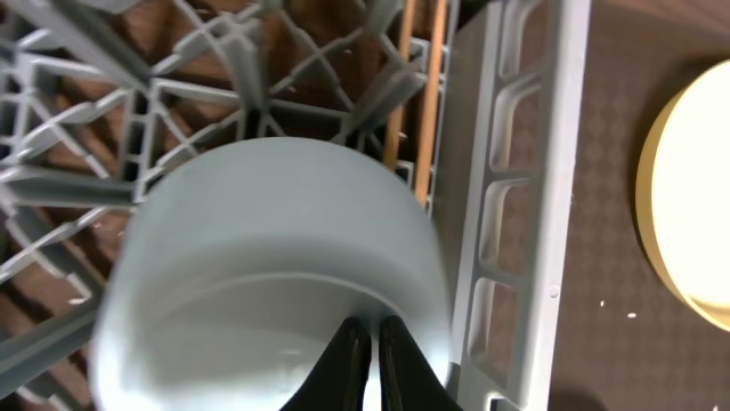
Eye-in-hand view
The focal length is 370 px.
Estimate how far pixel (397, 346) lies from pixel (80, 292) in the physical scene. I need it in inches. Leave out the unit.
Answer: 6.8
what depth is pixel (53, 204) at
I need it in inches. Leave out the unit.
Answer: 6.1
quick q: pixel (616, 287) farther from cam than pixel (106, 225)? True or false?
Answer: True
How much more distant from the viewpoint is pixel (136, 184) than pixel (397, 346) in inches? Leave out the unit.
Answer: 3.7
